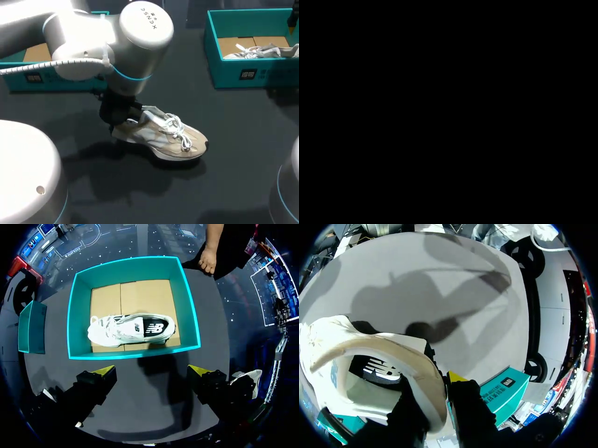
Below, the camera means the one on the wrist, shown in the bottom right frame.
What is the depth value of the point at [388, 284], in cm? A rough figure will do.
19 centimetres.
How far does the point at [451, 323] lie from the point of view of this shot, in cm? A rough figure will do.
27 centimetres.
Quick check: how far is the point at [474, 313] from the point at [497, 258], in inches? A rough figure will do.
13 inches.
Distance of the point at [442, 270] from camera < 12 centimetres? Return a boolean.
False
